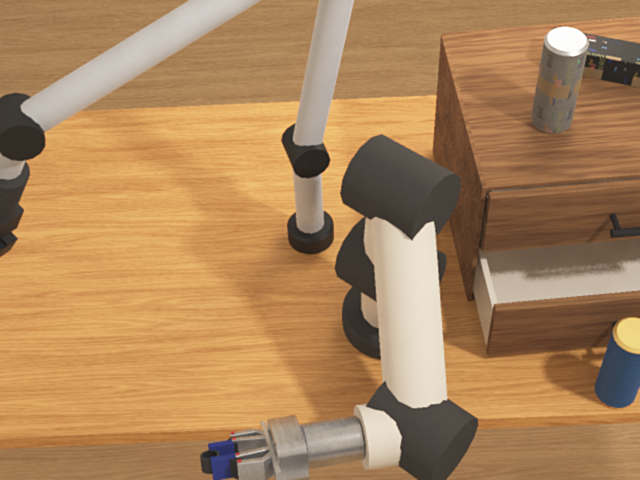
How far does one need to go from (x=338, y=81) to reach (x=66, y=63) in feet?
2.983

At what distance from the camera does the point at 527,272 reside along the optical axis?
140.4cm

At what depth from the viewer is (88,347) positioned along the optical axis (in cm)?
135.6

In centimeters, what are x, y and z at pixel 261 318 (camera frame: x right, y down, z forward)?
(-8.2, 11.0, 137.8)

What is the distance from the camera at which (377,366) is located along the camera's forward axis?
1319 millimetres

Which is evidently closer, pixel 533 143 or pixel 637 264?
pixel 533 143

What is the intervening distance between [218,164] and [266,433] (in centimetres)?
55.1

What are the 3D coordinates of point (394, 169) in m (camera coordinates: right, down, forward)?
(0.086, -0.082, 1.135)

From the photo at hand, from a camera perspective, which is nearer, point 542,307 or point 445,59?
point 542,307

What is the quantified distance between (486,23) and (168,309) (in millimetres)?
2225

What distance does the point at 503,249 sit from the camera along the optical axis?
4.212 ft

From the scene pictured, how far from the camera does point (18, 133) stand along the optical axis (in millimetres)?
1077

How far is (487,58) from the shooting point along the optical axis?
136.9 centimetres

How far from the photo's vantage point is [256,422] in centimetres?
127.0

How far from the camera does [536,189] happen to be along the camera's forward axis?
1214 mm

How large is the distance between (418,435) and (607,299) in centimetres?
31.5

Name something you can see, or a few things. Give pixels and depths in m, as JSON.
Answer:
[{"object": "cap", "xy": [207, 460], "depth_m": 1.119}]

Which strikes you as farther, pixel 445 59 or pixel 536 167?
pixel 445 59
